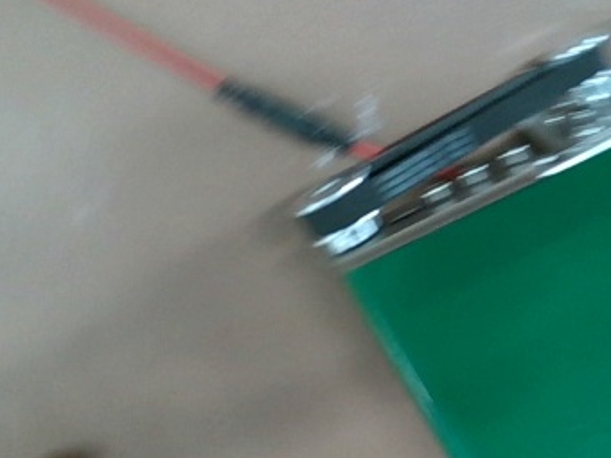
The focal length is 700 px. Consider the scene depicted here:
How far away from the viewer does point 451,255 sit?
0.781 ft

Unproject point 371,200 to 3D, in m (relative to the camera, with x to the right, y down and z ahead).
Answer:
(0.022, -0.009, 0.236)

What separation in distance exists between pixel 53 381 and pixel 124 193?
10.7 cm

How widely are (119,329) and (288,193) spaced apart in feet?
0.35

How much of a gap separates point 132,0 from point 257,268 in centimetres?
12.2

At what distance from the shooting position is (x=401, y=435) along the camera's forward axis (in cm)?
34.2

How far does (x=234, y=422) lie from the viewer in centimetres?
34.6

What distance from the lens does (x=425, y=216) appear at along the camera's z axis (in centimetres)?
23.7

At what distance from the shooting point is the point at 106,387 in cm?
34.4

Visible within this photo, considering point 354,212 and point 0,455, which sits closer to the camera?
point 354,212

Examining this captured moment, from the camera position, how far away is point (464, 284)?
0.24m

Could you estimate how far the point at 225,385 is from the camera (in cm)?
33.9

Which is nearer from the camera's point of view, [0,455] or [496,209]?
[496,209]

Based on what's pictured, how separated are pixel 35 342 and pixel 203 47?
0.16m

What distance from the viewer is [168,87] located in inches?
11.59

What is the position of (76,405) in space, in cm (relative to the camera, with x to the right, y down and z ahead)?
(-11.4, 8.8, 34.8)

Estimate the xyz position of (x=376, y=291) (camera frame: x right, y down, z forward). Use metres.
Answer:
(0.025, 0.022, 0.246)

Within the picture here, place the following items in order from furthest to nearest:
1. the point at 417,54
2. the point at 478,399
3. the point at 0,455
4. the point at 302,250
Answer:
the point at 0,455
the point at 302,250
the point at 417,54
the point at 478,399

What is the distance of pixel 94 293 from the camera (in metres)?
0.33

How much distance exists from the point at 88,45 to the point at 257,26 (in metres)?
0.07

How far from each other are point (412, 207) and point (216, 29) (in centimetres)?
11.1

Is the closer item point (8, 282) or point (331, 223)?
point (331, 223)

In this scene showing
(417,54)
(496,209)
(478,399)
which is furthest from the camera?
(417,54)
